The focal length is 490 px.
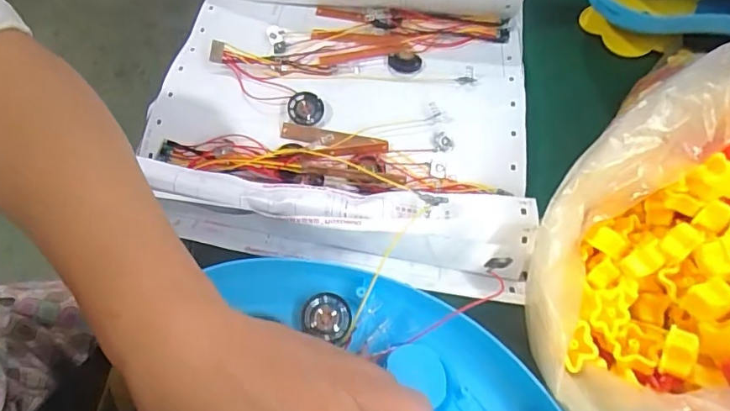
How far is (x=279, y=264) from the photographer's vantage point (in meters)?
0.281

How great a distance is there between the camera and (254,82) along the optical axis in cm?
39.1

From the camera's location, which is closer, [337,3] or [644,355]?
[644,355]

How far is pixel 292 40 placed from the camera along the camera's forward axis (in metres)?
0.423

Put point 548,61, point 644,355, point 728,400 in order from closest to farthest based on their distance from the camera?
point 728,400
point 644,355
point 548,61

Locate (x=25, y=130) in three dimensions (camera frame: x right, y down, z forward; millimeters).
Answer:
(-172, -37, 231)

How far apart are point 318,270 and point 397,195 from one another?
0.250 feet

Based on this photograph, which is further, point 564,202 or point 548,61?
point 548,61

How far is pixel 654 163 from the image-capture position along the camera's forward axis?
290 mm

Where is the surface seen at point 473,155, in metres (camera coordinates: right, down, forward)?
(0.076, -0.037, 0.364)

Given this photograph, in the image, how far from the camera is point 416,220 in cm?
30.6

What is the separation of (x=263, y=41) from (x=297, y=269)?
23.8 cm

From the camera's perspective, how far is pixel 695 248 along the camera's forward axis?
0.287m

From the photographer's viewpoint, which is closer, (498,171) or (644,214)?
(644,214)

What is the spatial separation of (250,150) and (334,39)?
0.141 meters

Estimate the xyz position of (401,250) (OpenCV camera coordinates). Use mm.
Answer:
(21, 28, 319)

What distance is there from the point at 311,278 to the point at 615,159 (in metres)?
0.180

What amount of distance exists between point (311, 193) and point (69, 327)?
22.3cm

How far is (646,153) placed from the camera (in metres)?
0.286

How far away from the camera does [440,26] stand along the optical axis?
17.42 inches

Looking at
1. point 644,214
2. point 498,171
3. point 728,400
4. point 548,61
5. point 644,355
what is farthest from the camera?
point 548,61

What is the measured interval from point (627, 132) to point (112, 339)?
0.279m

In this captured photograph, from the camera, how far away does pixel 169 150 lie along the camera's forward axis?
1.187ft
